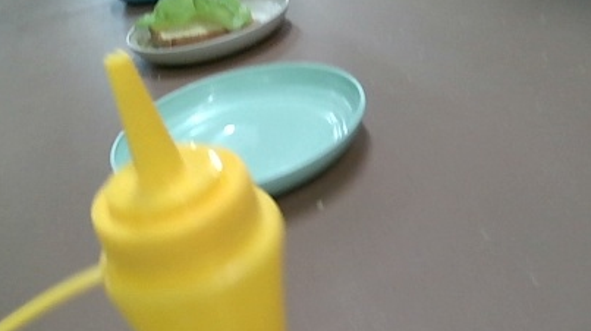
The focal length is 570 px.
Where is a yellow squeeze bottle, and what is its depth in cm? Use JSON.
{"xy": [189, 233], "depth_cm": 11.6}
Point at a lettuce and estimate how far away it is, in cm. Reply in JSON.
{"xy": [211, 3], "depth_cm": 63.8}
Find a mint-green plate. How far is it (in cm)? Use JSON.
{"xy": [289, 117], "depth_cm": 46.0}
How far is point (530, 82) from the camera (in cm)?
44.3
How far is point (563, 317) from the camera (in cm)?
26.1
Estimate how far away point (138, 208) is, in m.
0.117
